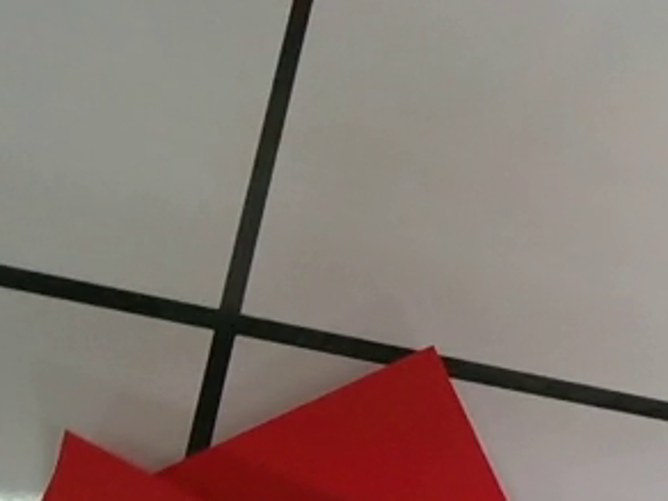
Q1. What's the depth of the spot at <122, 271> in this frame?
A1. 6.8 inches.

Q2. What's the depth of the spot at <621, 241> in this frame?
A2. 7.2 inches.

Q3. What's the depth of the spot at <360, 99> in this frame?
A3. 7.3 inches.

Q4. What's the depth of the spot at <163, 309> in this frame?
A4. 6.8 inches.

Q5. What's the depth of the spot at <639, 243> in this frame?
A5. 7.2 inches.

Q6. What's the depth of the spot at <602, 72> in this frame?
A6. 7.5 inches.

